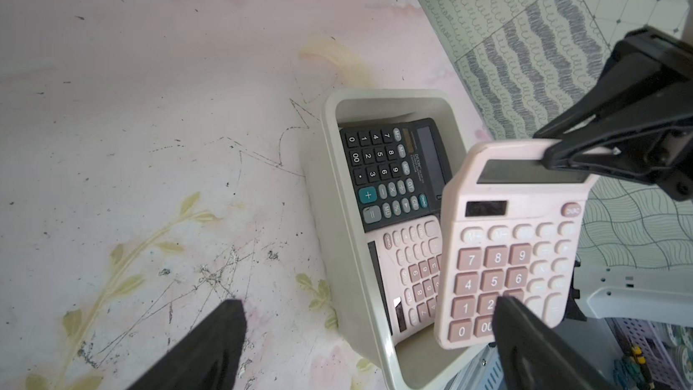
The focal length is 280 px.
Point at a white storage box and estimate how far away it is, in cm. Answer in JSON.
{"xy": [417, 366], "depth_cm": 29.0}
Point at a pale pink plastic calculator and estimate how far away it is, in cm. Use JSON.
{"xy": [513, 205], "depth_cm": 19.3}
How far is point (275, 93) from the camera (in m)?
0.422
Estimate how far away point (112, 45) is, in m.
0.326
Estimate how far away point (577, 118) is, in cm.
18.0
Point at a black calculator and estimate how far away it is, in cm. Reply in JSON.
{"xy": [398, 163], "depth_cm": 36.3}
